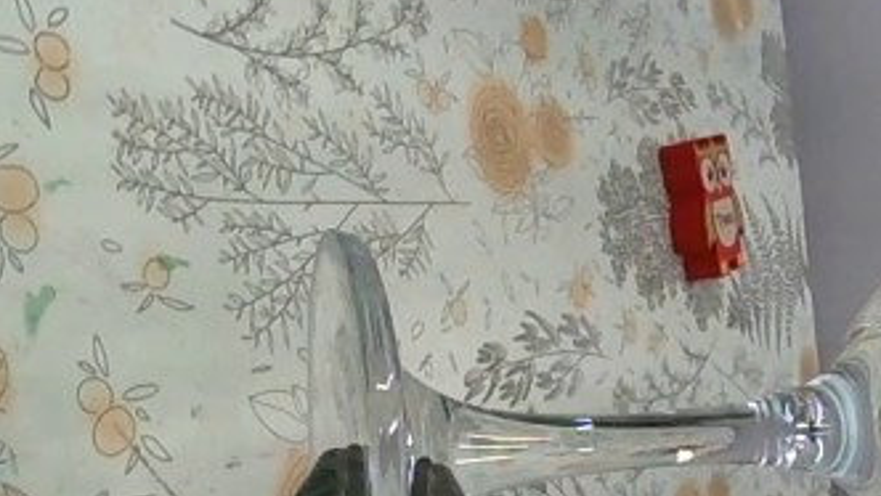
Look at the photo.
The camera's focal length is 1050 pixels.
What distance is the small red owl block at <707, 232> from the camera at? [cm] 51.0 centimeters
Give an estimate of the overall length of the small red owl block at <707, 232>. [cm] 6.9 centimeters
